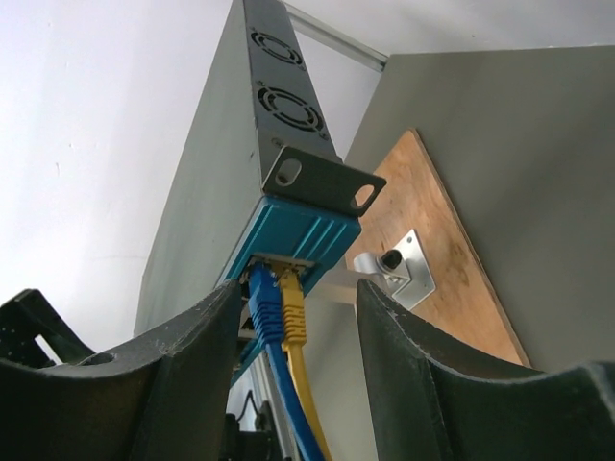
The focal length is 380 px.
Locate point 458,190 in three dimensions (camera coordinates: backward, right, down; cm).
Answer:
(-47.3, 19.1, -5.4)

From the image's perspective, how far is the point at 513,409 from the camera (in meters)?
0.04

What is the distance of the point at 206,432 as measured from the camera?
95mm

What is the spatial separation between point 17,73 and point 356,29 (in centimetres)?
59.6

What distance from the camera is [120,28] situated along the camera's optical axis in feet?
2.14

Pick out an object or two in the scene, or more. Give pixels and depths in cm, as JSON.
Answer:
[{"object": "yellow plug", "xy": [291, 307], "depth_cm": 15.1}, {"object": "metal bracket", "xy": [400, 267], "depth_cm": 48.8}, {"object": "blue plug", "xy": [263, 296], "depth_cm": 14.8}]

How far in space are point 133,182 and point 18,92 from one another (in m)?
0.24

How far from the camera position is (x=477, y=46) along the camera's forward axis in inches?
19.44

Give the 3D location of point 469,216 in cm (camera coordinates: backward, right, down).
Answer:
(-44.6, 19.3, -2.0)

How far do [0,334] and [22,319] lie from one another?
0.02m

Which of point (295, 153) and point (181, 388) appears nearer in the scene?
point (181, 388)

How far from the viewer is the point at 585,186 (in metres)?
0.33

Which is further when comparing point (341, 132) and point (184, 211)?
point (341, 132)

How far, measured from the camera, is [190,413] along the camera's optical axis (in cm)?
8.2

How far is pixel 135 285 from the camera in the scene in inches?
35.06

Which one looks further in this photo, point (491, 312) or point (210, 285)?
point (491, 312)

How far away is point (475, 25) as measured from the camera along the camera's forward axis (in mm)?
434

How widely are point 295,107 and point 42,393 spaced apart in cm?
17.9
